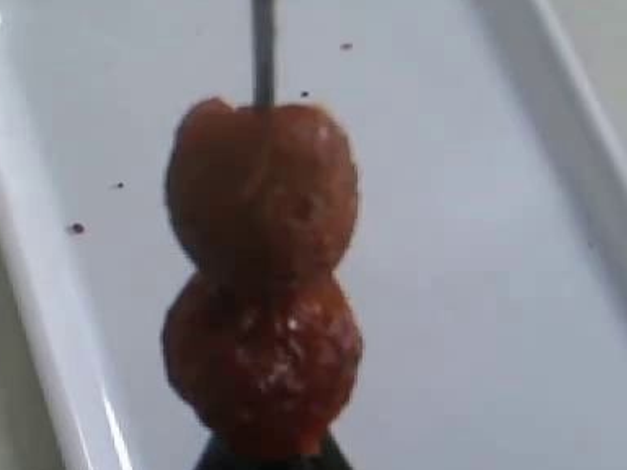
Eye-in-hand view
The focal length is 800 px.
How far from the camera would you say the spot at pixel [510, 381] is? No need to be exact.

251 millimeters

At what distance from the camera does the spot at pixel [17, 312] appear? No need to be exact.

232 millimeters

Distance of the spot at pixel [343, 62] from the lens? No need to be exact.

275 millimeters

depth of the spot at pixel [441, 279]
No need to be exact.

257 millimeters

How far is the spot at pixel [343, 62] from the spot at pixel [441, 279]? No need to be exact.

80 millimeters

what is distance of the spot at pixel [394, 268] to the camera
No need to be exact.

255 millimeters

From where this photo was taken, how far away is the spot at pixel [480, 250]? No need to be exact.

263 millimeters

